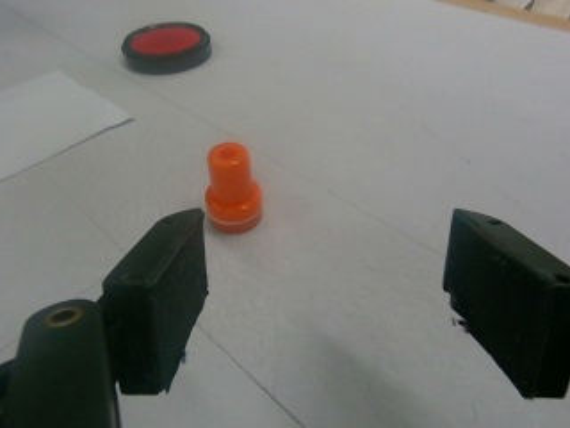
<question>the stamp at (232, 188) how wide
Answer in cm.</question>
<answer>2.4 centimeters</answer>
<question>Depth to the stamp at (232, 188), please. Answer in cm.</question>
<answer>16.9 centimeters</answer>
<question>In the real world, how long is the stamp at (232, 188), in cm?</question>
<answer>4.1 centimeters</answer>
